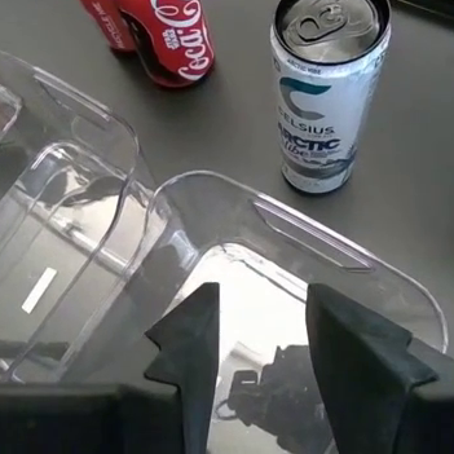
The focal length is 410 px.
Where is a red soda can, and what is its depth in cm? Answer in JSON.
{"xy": [162, 12], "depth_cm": 29.4}
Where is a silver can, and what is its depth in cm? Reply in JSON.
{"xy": [331, 22], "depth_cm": 19.2}
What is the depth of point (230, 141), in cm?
35.4
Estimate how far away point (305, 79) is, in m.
0.198
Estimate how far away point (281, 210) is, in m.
0.224
